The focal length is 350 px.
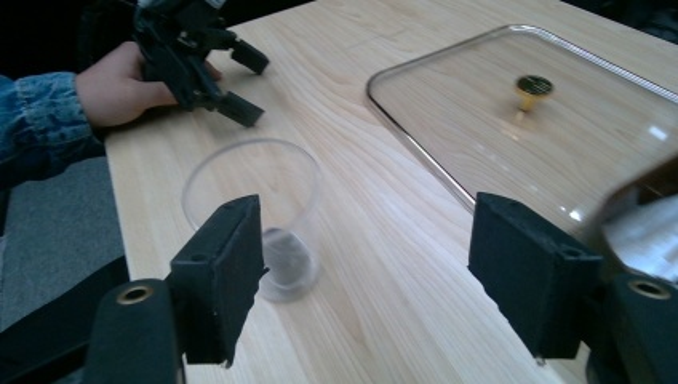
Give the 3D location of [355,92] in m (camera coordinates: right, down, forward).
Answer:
(0.019, -0.107, 0.373)

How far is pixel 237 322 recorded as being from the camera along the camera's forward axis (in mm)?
77

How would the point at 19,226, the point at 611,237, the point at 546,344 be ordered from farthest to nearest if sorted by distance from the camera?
the point at 19,226 > the point at 611,237 > the point at 546,344

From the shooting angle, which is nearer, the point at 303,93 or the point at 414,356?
the point at 414,356

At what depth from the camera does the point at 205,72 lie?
0.308m

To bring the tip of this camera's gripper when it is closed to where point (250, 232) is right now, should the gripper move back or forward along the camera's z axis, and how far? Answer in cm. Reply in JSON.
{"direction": "back", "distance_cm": 2.5}

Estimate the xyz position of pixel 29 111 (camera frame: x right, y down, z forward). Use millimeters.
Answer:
(-263, -69, 294)

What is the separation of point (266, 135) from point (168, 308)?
29.4 centimetres

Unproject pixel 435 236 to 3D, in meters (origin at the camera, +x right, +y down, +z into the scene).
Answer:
(0.071, 0.033, 0.255)

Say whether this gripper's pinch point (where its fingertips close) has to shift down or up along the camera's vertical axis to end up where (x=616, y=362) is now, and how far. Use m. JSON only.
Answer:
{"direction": "down", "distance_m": 0.023}

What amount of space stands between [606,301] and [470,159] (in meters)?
0.249

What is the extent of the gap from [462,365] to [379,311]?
56mm

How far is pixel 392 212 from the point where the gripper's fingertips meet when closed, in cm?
16.3

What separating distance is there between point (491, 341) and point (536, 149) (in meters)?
0.178

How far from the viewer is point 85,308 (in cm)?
36.2

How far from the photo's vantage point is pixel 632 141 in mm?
301

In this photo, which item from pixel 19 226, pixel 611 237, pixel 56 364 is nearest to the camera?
pixel 611 237

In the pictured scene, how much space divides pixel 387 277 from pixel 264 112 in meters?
0.219

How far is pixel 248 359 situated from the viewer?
0.210 metres

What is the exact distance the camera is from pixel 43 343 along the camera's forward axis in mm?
333

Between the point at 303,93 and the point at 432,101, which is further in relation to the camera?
the point at 303,93

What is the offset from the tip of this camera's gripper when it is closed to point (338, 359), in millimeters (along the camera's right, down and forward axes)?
(-9, 93, 95)

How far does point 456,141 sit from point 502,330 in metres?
0.167

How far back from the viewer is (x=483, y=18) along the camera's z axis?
0.457 meters

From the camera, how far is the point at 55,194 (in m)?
1.209

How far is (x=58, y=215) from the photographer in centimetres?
114.8

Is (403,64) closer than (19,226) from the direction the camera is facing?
Yes
